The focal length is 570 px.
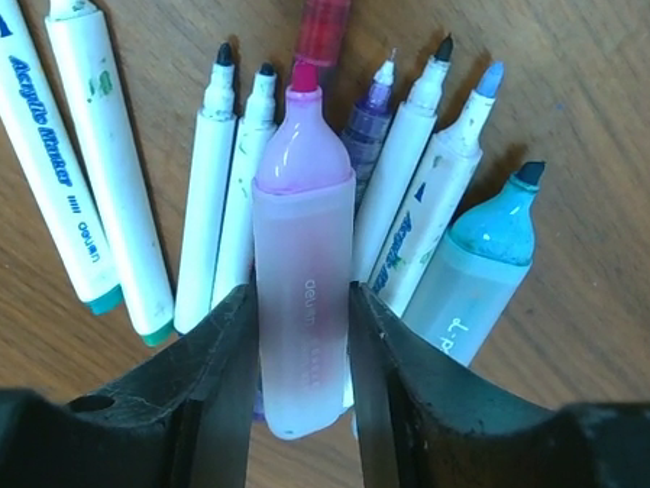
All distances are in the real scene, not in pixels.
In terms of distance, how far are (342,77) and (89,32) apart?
0.057 metres

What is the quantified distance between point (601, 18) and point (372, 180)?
0.201 ft

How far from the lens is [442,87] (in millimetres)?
132

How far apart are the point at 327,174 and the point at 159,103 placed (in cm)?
4.8

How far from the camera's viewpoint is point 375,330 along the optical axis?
108 millimetres

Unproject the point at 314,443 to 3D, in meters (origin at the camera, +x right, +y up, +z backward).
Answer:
(-0.004, -0.071, -0.204)

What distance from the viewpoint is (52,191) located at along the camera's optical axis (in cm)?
14.1

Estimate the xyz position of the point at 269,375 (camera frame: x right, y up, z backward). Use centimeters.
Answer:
(-1.4, -3.4, -14.9)

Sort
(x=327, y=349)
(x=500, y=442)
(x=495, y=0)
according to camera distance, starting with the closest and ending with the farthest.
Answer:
(x=500, y=442)
(x=495, y=0)
(x=327, y=349)

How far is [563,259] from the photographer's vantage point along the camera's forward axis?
0.516 feet

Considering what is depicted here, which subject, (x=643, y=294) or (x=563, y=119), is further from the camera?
(x=643, y=294)

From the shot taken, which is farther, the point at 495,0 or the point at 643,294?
the point at 643,294

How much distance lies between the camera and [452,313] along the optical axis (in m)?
0.151

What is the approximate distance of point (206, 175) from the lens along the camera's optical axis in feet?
0.455

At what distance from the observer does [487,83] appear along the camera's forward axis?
0.409 feet

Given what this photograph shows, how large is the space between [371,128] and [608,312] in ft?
0.304

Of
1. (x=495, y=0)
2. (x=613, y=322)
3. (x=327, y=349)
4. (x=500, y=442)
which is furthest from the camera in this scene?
(x=613, y=322)

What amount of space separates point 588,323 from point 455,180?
7.0cm

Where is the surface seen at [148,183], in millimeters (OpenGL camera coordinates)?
(-47, 16, -148)

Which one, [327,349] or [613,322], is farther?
[613,322]

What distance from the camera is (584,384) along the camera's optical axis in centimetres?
18.3

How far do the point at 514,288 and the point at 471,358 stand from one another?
2.6 cm

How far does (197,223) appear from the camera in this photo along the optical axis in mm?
146
